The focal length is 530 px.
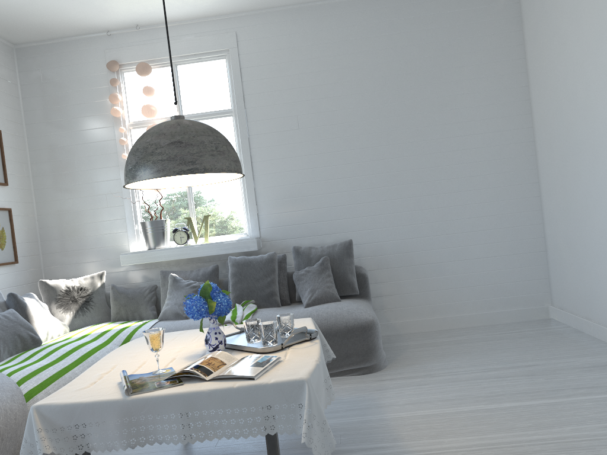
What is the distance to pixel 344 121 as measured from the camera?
5726 millimetres

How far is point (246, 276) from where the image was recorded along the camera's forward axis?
17.1 feet

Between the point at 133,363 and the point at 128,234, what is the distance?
138 inches

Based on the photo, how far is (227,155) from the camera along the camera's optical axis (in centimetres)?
251

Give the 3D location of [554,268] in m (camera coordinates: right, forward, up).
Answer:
(2.61, 5.47, -0.32)

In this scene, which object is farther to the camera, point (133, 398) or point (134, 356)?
point (134, 356)

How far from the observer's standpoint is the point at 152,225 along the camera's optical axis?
5.62 m

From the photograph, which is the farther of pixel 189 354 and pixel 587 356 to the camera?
pixel 587 356

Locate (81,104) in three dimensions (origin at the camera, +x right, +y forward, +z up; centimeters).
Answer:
(-249, 589, 148)

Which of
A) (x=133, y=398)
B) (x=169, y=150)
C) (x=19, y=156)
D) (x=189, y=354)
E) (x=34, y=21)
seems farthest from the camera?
(x=19, y=156)

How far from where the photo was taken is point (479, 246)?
568cm

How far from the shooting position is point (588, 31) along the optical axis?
14.0 feet

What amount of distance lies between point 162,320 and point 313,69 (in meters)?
3.09

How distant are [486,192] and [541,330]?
1.54 meters

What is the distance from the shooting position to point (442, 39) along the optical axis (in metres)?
5.64

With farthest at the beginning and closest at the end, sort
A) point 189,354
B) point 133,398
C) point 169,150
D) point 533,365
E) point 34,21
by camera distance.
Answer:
1. point 34,21
2. point 533,365
3. point 189,354
4. point 169,150
5. point 133,398

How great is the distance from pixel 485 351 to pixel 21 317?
156 inches

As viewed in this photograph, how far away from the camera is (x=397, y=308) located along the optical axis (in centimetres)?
575

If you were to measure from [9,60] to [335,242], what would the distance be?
13.5 ft

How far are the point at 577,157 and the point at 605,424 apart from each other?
259 centimetres

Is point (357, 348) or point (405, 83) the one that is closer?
point (357, 348)

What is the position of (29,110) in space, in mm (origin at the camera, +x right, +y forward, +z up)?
(-3092, 5927, 1428)

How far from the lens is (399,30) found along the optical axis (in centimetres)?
566
